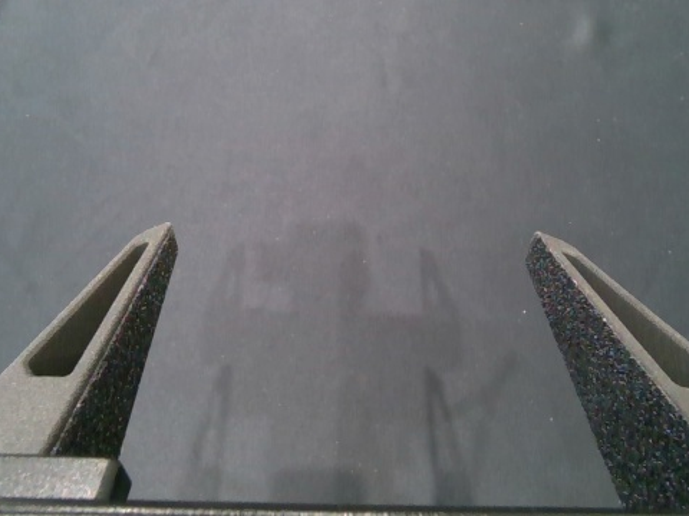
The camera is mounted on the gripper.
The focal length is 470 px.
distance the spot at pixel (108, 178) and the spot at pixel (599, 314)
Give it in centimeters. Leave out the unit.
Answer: 26.5
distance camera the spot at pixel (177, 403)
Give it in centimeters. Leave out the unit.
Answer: 22.3
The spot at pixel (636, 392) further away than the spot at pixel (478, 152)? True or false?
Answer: false
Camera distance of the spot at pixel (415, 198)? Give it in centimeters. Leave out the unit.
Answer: 27.5
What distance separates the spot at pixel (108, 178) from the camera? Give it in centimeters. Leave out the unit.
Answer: 26.9
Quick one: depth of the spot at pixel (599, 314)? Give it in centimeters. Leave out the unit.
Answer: 9.7
